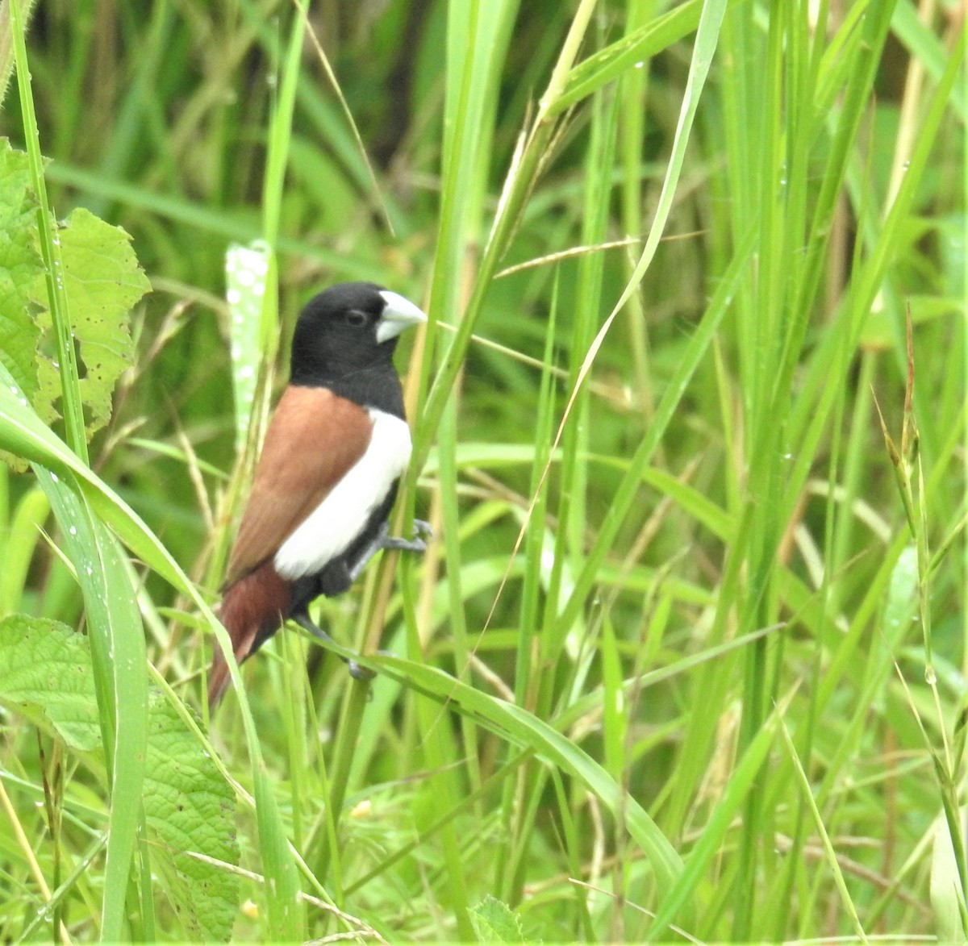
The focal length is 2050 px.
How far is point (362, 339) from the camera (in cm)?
52.2
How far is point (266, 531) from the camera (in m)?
0.479
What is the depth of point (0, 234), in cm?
33.1
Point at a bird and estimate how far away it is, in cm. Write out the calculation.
Position in the image: (321, 471)
Edge pixels: (214, 706), (382, 289)
Size in the image = √((382 - 214)² + (706 - 289)²) = 450 px
True size ≈ 10.8 cm
Depth = focal length × true size / size in the image = 2050 × 10.8 / 450 = 49.2 cm
